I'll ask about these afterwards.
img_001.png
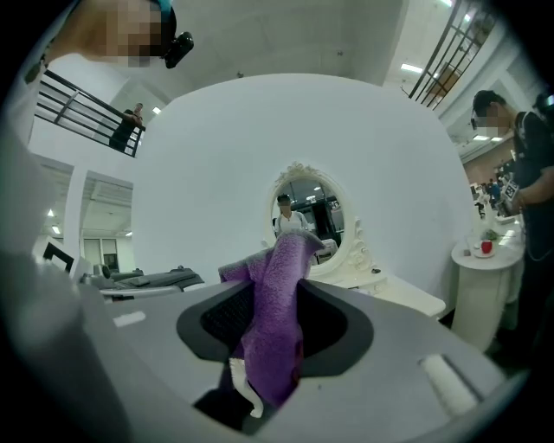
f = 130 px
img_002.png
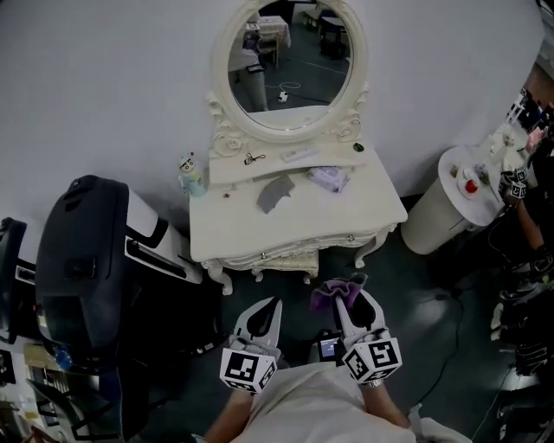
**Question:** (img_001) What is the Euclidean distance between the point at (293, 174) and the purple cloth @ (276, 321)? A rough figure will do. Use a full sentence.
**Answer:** The distance from the point at (293, 174) to the purple cloth @ (276, 321) is 32 inches.

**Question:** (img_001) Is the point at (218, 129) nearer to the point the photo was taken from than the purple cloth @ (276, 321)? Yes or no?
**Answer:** No.

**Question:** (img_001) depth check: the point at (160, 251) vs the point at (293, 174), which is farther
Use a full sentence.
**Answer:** Of the point at (160, 251) and the point at (293, 174), the one sitting further away is the point at (160, 251).

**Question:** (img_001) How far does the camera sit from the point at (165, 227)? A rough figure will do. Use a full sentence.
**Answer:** Relative to the camera, the point at (165, 227) sits at a depth of 41 inches.

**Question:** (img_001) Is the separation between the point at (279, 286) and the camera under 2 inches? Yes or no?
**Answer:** No.

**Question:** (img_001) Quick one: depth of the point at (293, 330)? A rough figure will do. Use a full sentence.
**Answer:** The depth of the point at (293, 330) is 3 inches.

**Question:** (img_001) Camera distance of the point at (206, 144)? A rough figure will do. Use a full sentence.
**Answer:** The distance from the camera to the point at (206, 144) comes out to 40 inches.

